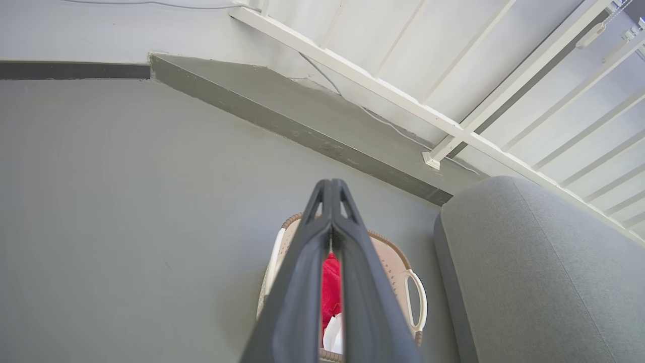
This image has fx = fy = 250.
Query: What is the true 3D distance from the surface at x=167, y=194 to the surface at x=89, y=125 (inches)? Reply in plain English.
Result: Measured in 3D, the distance from the surface at x=167, y=194 to the surface at x=89, y=125 is 9.9 inches.
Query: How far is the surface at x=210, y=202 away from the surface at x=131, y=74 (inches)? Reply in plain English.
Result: The surface at x=210, y=202 and the surface at x=131, y=74 sit about 18.1 inches from each other.
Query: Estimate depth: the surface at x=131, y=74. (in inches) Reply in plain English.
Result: The camera is separated from the surface at x=131, y=74 by 26.2 inches.
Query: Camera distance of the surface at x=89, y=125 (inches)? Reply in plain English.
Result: The distance between the lens and the surface at x=89, y=125 is 21.0 inches.
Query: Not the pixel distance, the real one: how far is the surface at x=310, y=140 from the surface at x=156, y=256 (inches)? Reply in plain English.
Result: From the surface at x=310, y=140 to the surface at x=156, y=256 it is 20.6 inches.
